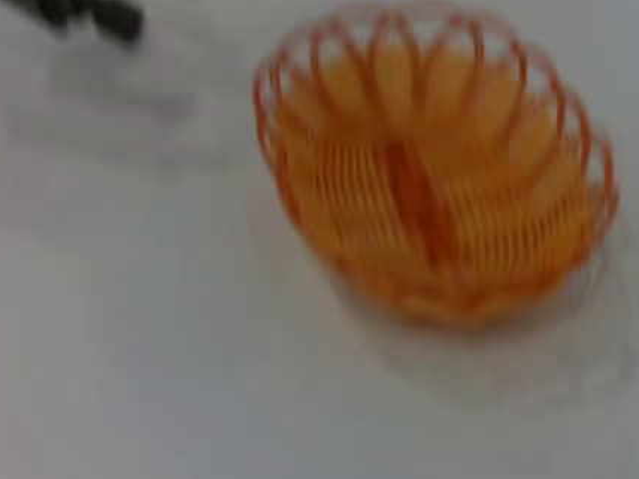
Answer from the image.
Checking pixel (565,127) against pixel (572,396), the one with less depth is pixel (572,396).
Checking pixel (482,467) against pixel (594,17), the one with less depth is pixel (482,467).
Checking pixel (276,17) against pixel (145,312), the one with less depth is pixel (145,312).
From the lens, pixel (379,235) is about 0.37 m away.
